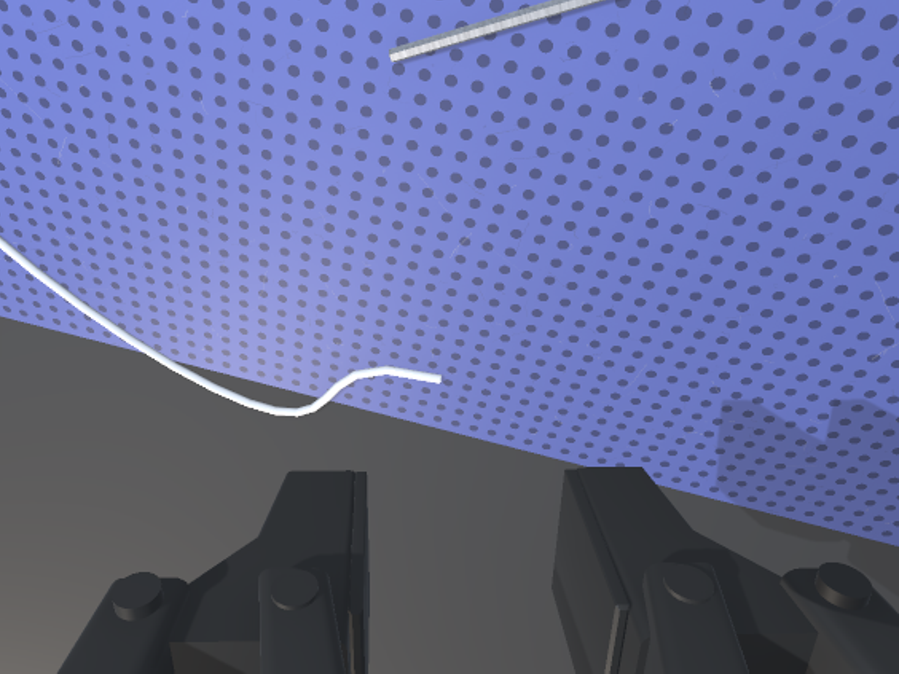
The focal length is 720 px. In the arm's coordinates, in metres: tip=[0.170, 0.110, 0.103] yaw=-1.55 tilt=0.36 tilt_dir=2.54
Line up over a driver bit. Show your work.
Driver bit: pixel (531, 13)
Going straight down, the gripper lands at: (534, 40)
Offset right in the image ≈ -0.002 m
Offset up in the image ≈ 0.009 m
Image right, in the arm's axes = (cos(yaw), sin(yaw)) = (cos(-1.55), sin(-1.55)) = (0.021, -1.000)
Image up, in the arm's axes = (-sin(yaw), cos(yaw)) = (1.000, 0.021)
Move = offset right * image right + offset up * image up = -0.002 * (0.021, -1.000) + 0.009 * (1.000, 0.021) = (0.009, 0.002) m
Goal = tip + move = (0.170, 0.110) + (0.009, 0.002) = (0.179, 0.112) m
Length of the move = sqrt(0.009^2 + 0.002^2) = 0.009 m
Lined up before moving (within 0.02 m)? 0.009 < 0.02, so yes
